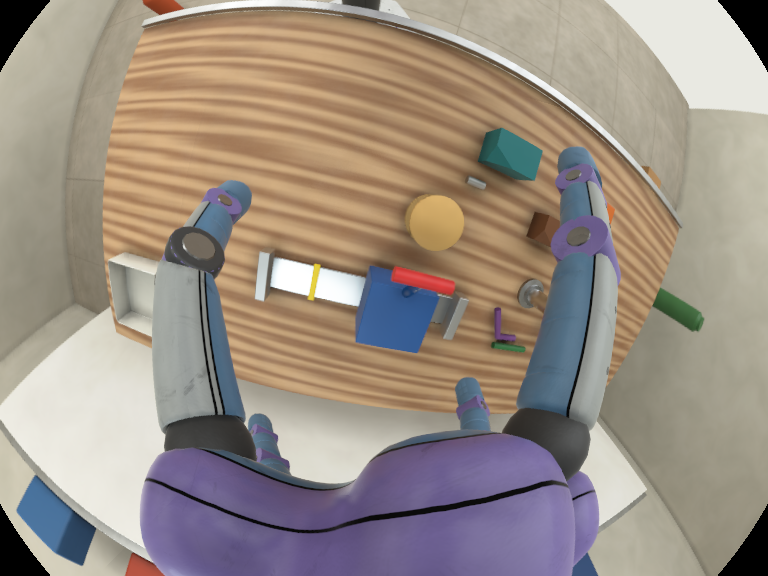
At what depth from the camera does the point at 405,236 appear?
0.463m

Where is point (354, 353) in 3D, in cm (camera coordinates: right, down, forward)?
(-6.2, 13.8, 54.8)

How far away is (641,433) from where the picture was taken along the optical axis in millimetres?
1321

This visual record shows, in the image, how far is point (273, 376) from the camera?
556mm

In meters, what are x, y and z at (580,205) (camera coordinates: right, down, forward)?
(0.070, -0.030, 0.074)

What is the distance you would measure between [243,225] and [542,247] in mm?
598

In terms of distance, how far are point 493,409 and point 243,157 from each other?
2.831ft

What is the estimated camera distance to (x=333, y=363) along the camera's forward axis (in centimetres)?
55.3

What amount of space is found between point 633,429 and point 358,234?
291.8 cm

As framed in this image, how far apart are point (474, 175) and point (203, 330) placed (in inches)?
18.81

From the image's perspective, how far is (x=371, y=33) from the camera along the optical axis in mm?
311

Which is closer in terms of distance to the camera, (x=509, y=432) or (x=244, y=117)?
(x=509, y=432)

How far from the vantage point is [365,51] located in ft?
1.071

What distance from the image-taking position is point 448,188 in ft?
1.429

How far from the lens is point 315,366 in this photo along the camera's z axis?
55.3 centimetres

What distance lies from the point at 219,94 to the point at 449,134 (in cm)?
42.5

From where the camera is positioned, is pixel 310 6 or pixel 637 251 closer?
pixel 310 6

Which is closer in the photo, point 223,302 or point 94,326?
point 223,302

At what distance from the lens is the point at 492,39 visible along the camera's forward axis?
2.887 ft

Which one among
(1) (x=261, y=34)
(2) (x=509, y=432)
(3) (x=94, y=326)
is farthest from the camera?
(3) (x=94, y=326)

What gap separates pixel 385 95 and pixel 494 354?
59.5 cm

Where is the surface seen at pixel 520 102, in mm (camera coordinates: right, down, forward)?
(262, -357, 376)

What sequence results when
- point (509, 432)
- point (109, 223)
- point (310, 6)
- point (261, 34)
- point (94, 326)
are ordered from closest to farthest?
point (509, 432) → point (310, 6) → point (261, 34) → point (109, 223) → point (94, 326)
